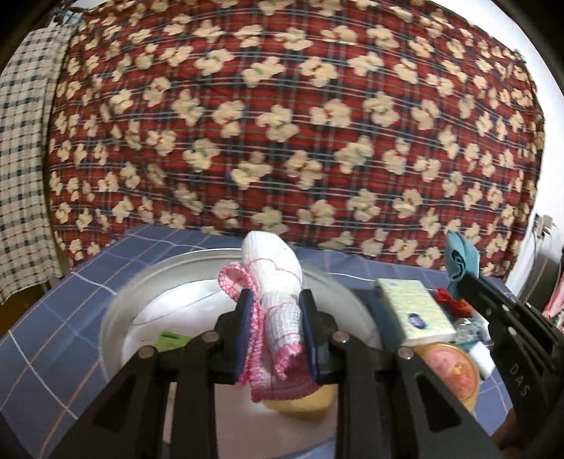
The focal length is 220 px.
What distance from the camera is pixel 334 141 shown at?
14.53 inches

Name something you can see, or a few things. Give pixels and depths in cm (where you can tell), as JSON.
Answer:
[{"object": "round peach-coloured tin", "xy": [451, 370]}, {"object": "yellow-green sponge", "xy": [412, 309], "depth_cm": 23.9}, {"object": "round metal basin", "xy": [116, 303], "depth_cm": 17.1}]

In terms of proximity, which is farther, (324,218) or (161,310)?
(324,218)

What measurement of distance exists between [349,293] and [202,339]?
0.686ft

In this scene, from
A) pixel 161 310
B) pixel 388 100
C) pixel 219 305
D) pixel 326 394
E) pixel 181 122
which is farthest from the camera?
pixel 181 122

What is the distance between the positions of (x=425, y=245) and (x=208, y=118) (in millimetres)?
595

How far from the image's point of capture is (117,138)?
0.403 metres

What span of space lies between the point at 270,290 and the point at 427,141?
1.552 feet

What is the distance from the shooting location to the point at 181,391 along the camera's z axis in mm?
48

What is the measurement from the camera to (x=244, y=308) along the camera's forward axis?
3.83 inches

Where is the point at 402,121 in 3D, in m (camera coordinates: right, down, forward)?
(0.259, -0.245, 0.335)

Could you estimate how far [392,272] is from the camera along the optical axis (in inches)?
17.40

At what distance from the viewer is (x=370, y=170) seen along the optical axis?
39.1 centimetres

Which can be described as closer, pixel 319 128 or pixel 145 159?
pixel 319 128

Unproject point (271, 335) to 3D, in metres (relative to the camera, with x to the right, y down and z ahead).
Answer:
(-0.002, 0.043, 0.093)

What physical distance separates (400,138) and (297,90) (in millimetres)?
228

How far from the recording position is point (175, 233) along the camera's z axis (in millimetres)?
475

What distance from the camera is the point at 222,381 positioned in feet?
0.208
